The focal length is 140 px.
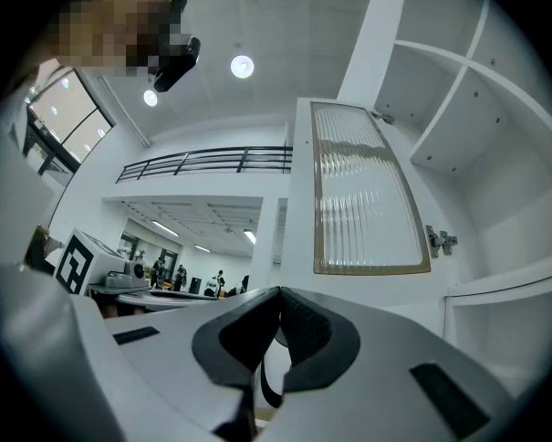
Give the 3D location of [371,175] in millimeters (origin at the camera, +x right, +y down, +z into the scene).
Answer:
(194, -93, 237)

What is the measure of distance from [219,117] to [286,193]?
130.88 inches

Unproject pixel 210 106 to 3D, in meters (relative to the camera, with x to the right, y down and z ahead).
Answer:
(-1.940, -3.328, 3.129)

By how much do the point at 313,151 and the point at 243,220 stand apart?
300.4 centimetres

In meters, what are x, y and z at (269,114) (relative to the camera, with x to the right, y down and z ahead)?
(-0.179, -2.646, 2.935)

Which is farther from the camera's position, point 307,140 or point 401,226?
point 307,140

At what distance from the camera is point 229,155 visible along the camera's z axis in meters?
2.561

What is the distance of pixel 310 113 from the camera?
1.182 feet

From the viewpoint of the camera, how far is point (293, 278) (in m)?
0.179

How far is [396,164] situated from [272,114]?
3.691 metres

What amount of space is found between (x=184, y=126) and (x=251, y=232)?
3.887 meters

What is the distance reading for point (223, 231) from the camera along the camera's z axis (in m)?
3.704

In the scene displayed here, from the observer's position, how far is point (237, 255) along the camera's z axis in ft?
16.669

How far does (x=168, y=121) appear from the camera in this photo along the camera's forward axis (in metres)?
3.301

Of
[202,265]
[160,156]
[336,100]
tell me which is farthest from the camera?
[202,265]

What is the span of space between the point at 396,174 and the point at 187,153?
3.741 meters

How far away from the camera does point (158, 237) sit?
15.180ft

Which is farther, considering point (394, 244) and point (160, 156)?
point (160, 156)

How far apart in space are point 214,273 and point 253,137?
185.86 inches

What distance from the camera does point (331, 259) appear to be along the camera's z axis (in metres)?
0.183

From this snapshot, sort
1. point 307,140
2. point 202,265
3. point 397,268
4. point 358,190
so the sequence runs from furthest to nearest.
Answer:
point 202,265, point 307,140, point 358,190, point 397,268

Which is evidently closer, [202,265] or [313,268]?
[313,268]

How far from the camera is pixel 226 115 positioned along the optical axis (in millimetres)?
3145
